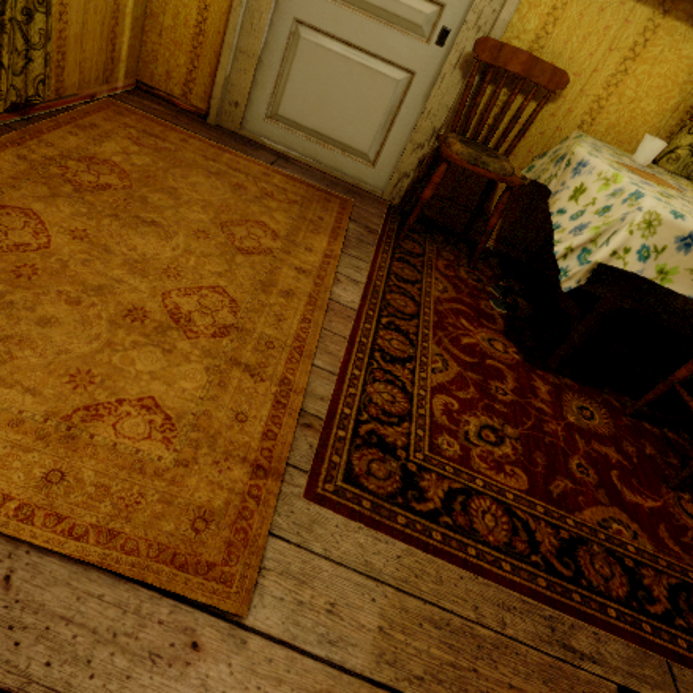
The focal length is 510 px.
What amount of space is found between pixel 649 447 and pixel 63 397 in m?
2.34

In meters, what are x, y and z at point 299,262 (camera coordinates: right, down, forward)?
(-0.23, -0.40, 2.35)

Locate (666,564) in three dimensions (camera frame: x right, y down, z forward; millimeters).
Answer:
(1063, 725, 1799)

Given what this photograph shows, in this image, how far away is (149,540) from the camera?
1.14 meters

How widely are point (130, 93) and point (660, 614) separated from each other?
3.79m

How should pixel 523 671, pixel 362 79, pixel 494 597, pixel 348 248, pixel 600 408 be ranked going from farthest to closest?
pixel 362 79 → pixel 348 248 → pixel 600 408 → pixel 494 597 → pixel 523 671

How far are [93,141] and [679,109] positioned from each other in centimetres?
323

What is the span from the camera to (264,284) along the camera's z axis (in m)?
2.10

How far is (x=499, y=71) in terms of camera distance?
2975 mm

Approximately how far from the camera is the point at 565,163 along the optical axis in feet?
8.02

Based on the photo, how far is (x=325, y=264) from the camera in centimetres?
244

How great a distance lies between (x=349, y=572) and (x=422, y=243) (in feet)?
7.30

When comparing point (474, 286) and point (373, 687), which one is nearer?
point (373, 687)

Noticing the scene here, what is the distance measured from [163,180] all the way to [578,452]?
2247mm

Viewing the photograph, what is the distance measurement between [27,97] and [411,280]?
2054mm

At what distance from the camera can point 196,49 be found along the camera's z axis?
3.13m

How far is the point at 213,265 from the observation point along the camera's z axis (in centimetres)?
206

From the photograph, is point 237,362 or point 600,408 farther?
point 600,408

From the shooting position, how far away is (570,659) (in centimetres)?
139

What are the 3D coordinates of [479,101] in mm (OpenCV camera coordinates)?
(750, -1406, 2909)

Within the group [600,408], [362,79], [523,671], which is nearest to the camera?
[523,671]

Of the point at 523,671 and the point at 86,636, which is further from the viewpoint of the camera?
the point at 523,671

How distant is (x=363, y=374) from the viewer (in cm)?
192
